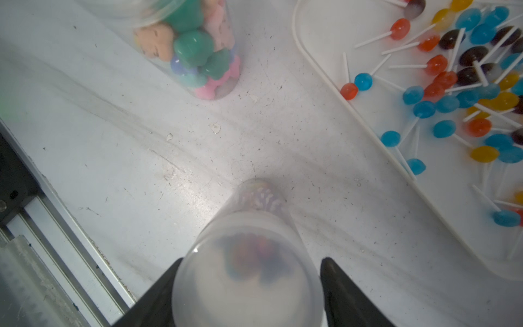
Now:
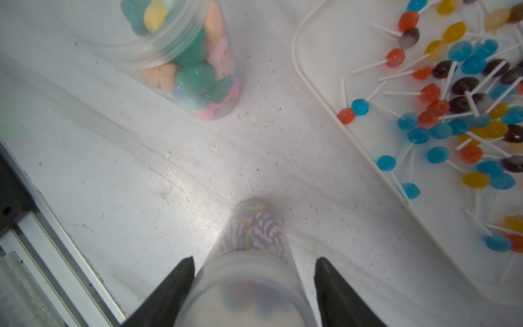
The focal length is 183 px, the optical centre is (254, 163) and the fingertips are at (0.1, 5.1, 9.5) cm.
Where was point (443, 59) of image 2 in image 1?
[450, 29]
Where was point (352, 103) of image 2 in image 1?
[355, 77]
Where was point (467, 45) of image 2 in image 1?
[476, 12]
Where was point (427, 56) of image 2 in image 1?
[434, 26]
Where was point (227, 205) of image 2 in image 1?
[229, 186]
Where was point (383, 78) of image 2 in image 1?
[388, 51]
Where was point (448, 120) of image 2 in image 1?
[455, 93]
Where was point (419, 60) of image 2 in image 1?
[425, 31]
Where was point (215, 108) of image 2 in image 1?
[215, 85]
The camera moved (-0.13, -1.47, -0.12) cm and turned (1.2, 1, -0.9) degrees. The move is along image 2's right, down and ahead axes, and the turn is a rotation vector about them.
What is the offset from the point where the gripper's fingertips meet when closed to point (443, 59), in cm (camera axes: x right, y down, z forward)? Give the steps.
In image 1: (450, 29)
Lens distortion: small, but non-square pixels can throw off triangulation
Depth ≈ 16.2 cm
Right of the camera ≈ 16.8 cm
Down from the camera ≈ -8.6 cm
From the fingertips = (right, down, depth) − fingertips = (16.8, -8.6, 16.2) − (0.1, 5.1, 9.5) = (16.7, -13.7, 6.7) cm
Between the fingers? no
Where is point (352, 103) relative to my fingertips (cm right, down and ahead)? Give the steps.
In image 1: (355, 77)
Lens distortion: small, but non-square pixels can throw off triangulation
Depth ≈ 16.8 cm
Right of the camera ≈ 9.1 cm
Down from the camera ≈ -5.2 cm
From the fingertips = (right, down, depth) − fingertips = (9.1, -5.2, 16.8) − (0.1, 5.1, 9.5) = (9.0, -10.3, 7.3) cm
Between the fingers? no
